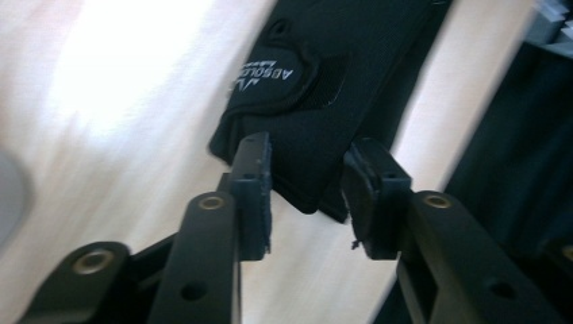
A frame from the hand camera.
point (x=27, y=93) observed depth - 159 millimeters
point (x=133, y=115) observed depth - 167 millimeters
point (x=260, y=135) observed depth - 117 millimeters
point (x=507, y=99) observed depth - 243 millimeters
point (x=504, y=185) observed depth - 227 millimeters
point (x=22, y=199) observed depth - 151 millimeters
